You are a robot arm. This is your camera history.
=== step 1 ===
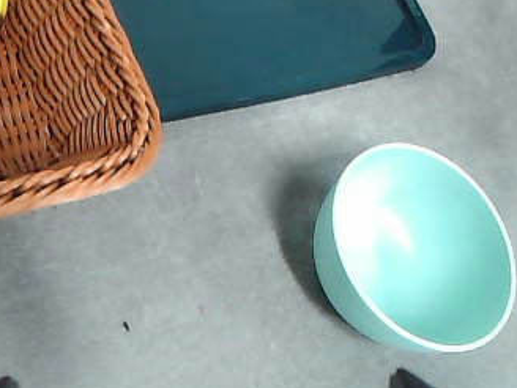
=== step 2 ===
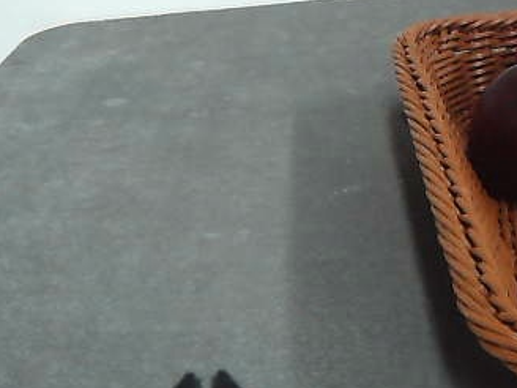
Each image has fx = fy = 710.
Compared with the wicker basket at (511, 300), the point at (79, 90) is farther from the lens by 0.357 m.
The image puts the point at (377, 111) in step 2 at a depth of 0.490 m.
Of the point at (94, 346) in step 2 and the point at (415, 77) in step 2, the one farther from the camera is the point at (415, 77) in step 2.
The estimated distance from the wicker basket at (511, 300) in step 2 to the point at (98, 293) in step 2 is 0.196 m.
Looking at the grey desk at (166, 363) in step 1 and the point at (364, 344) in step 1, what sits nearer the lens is the grey desk at (166, 363) in step 1.
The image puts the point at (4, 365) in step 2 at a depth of 0.305 m.
